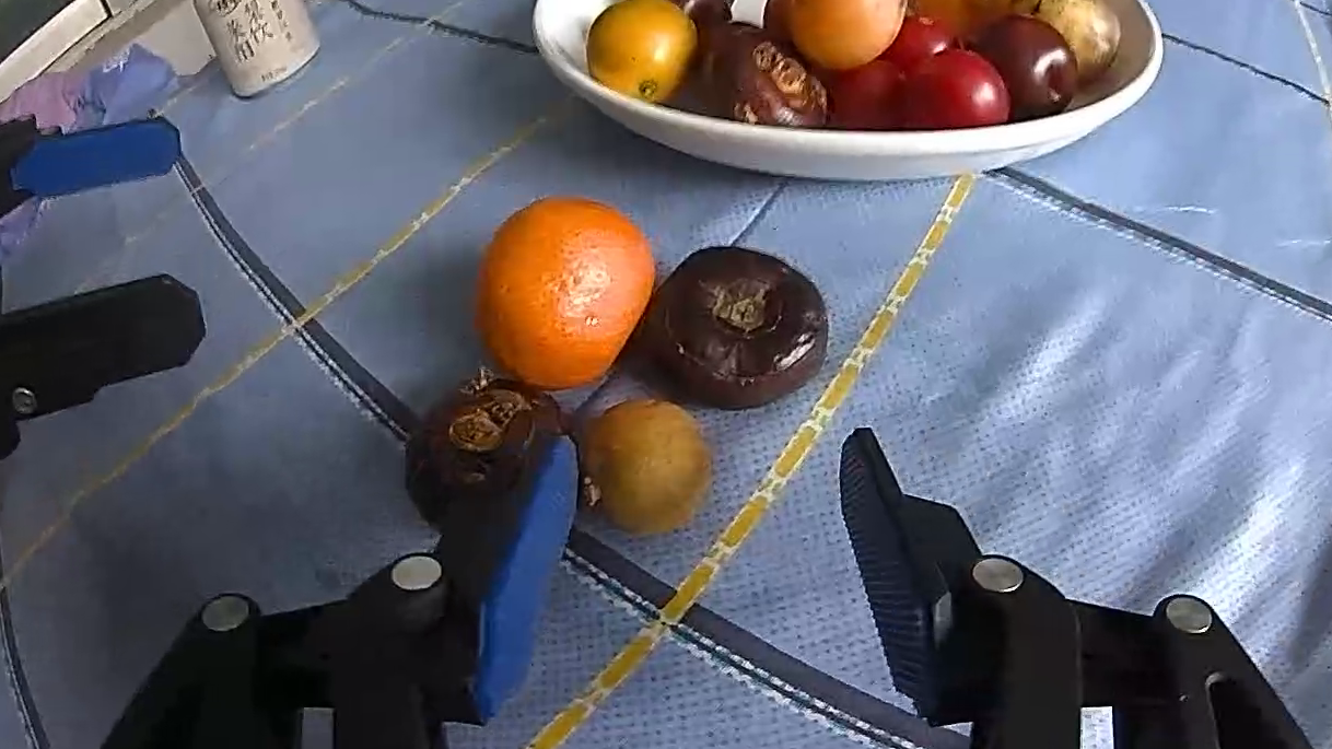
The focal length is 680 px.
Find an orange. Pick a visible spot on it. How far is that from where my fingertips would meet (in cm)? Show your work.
Where the fingertips would meet: pixel (716, 461), depth ≈ 12.9 cm
Orange: pixel (563, 287), depth ≈ 14.6 cm
Ahead = object depth - fingertip depth = 14.6 - 12.9 = 1.7 cm
Right of the fingertips ≈ -3.3 cm
Down from the fingertips ≈ -3.4 cm
Straight-line distance = sqrt(ahead^2 + right^2 + down^2) = sqrt(1.7^2 + (-3.3)^2 + (-3.4)^2) = 5.0 cm
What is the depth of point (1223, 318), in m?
0.160
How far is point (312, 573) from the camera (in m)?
0.137
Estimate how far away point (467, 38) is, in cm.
33.2
